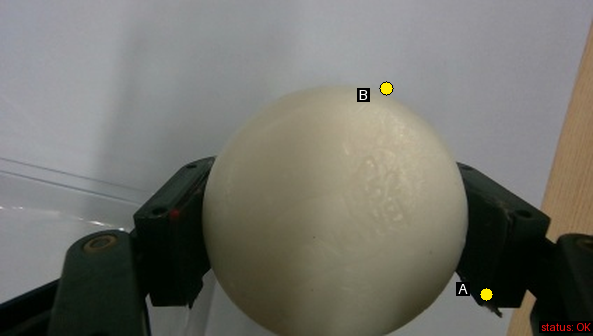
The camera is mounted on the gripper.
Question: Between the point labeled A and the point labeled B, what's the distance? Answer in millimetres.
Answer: 82 mm.

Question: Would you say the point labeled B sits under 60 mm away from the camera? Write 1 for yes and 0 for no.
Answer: 0

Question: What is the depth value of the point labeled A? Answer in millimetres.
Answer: 72 mm.

